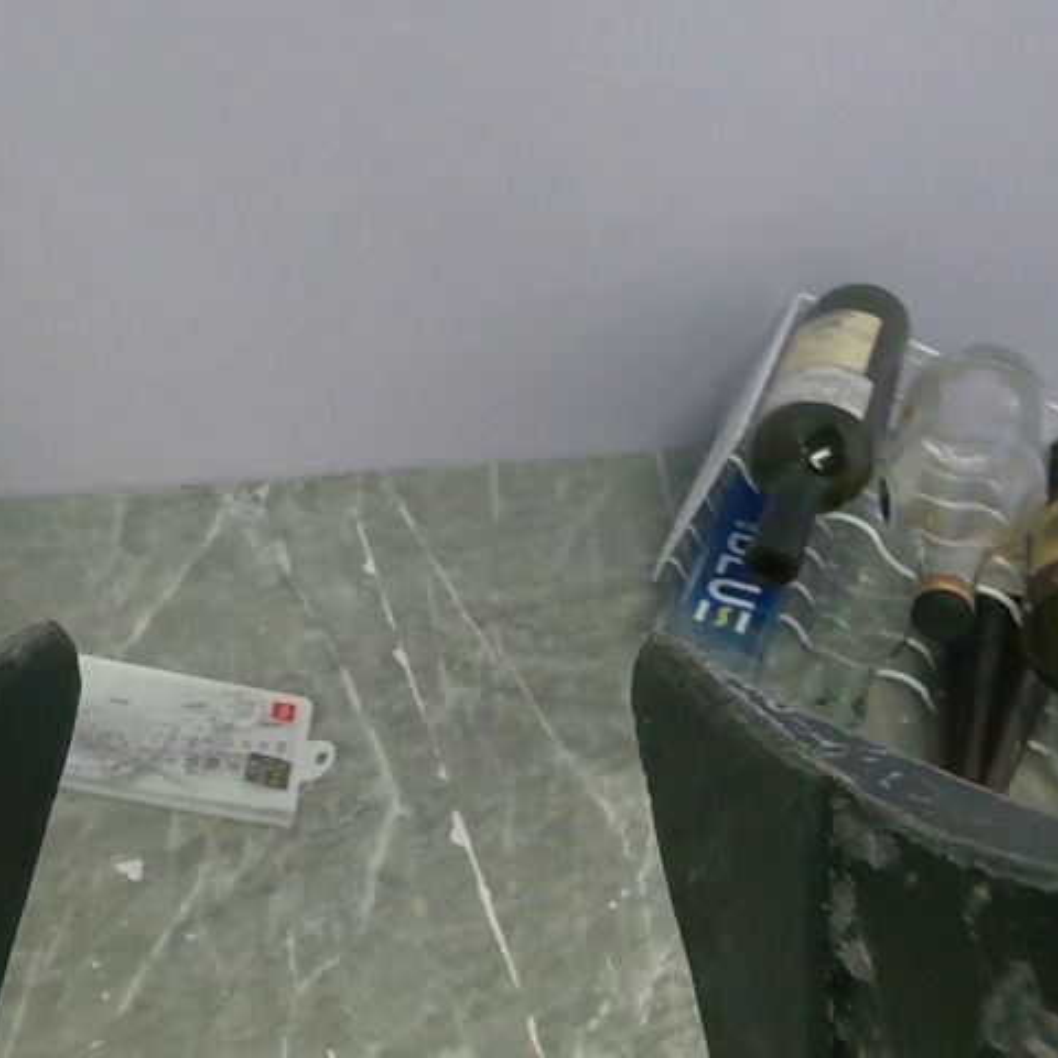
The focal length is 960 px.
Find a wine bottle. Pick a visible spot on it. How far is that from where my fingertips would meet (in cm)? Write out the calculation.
Where the fingertips would meet: at (350, 647), depth ≈ 14.9 cm
Wine bottle: at (823, 413), depth ≈ 56.1 cm
Ahead = object depth − fingertip depth = 56.1 − 14.9 = 41.2 cm
Right of the fingertips ≈ 26.3 cm
Down from the fingertips ≈ -9.0 cm
Total distance = √(ahead² + right² + down²) = √(41.2² + 26.3² + (-9.0)²) = 49.7 cm
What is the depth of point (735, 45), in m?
0.543
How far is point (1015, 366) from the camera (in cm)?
62.2
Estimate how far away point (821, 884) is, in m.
0.084
